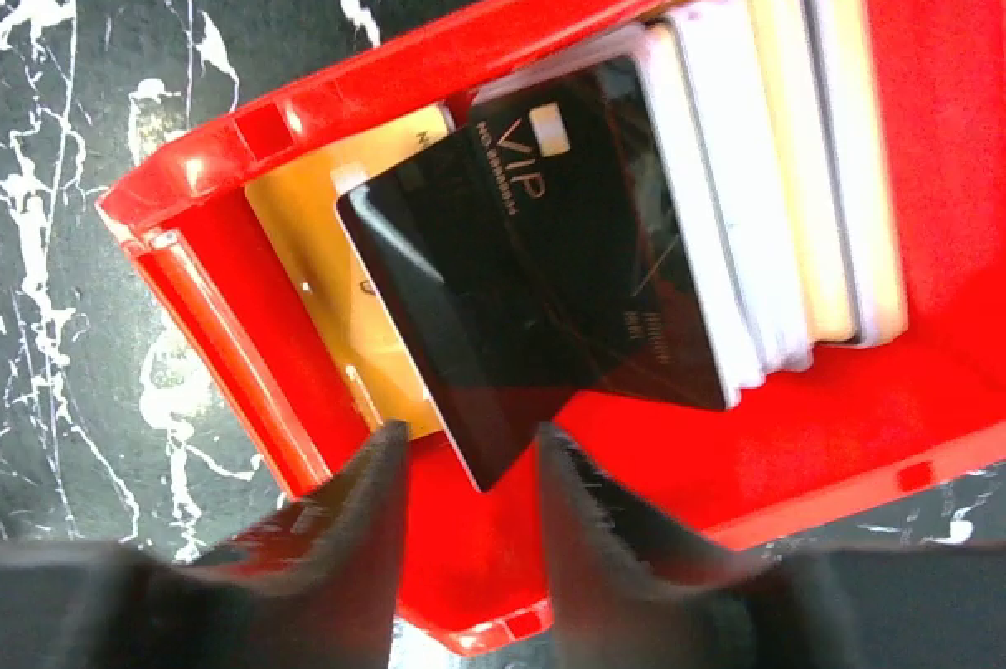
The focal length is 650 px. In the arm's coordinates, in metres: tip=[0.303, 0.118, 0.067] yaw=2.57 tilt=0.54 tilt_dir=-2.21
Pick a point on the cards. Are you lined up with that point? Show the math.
Cards: pixel (741, 168)
Going straight down, the gripper lands at: (471, 401)
Offset right in the image ≈ 0.058 m
Offset up in the image ≈ 0.060 m
Image right, in the arm's axes = (cos(yaw), sin(yaw)) = (cos(2.57), sin(2.57)) = (-0.841, 0.541)
Image up, in the arm's axes = (-sin(yaw), cos(yaw)) = (-0.541, -0.841)
Move = offset right · image right + offset up · image up = 0.058 · (-0.841, 0.541) + 0.060 · (-0.541, -0.841) = (-0.081, -0.019) m
Goal = tip + move = (0.303, 0.118) + (-0.081, -0.019) = (0.222, 0.099) m
Length of the move = √((-0.081)² + (-0.019)²) = 0.083 m
Lined up (within 0.02 m)? 0.083 ≥ 0.02, so no
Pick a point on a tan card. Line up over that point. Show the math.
Tan card: pixel (309, 234)
Going straight down, the gripper lands at: (471, 401)
Offset right in the image ≈ -0.041 m
Offset up in the image ≈ 0.042 m
Image right, in the arm's axes = (cos(yaw), sin(yaw)) = (cos(2.57), sin(2.57)) = (-0.841, 0.541)
Image up, in the arm's axes = (-sin(yaw), cos(yaw)) = (-0.541, -0.841)
Move = offset right · image right + offset up · image up = -0.041 · (-0.841, 0.541) + 0.042 · (-0.541, -0.841) = (0.012, -0.058) m
Goal = tip + move = (0.303, 0.118) + (0.012, -0.058) = (0.315, 0.060) m
Length of the move = √(0.012² + (-0.058)²) = 0.059 m
Lined up already (within 0.02 m)? 0.059 ≥ 0.02, so no
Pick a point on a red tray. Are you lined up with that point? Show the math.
Red tray: pixel (212, 168)
Going straight down, the gripper lands at: (471, 401)
Offset right in the image ≈ -0.042 m
Offset up in the image ≈ 0.062 m
Image right, in the arm's axes = (cos(yaw), sin(yaw)) = (cos(2.57), sin(2.57)) = (-0.841, 0.541)
Image up, in the arm's axes = (-sin(yaw), cos(yaw)) = (-0.541, -0.841)
Move = offset right · image right + offset up · image up = -0.042 · (-0.841, 0.541) + 0.062 · (-0.541, -0.841) = (0.002, -0.075) m
Goal = tip + move = (0.303, 0.118) + (0.002, -0.075) = (0.305, 0.043) m
Length of the move = √(0.002² + (-0.075)²) = 0.075 m
Lined up (within 0.02 m)? 0.075 ≥ 0.02, so no
